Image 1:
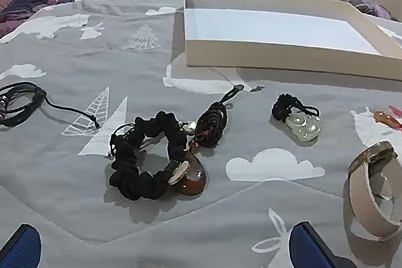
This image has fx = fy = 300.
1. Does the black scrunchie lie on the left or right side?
left
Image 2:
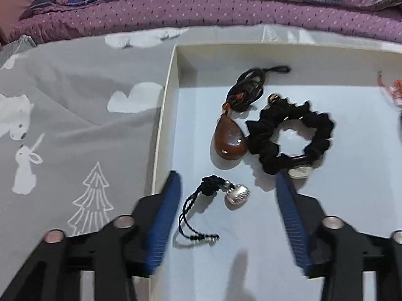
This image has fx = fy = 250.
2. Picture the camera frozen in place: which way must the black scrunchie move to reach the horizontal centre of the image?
left
